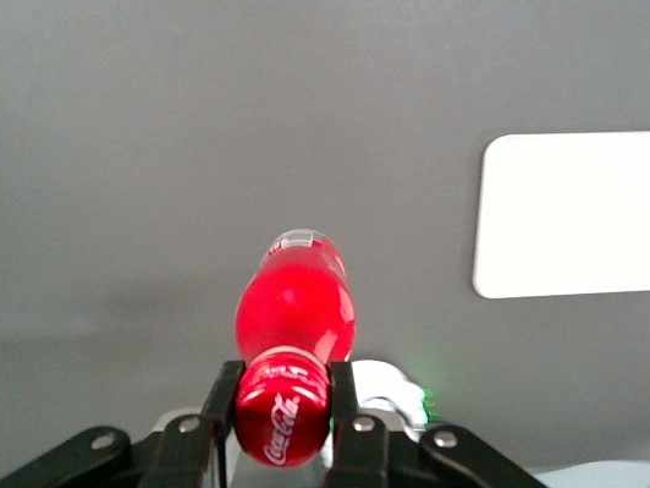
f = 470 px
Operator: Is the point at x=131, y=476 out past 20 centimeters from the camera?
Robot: No
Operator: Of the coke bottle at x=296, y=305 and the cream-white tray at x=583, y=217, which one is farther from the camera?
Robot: The cream-white tray
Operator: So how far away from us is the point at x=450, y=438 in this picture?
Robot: About 10.4 centimeters
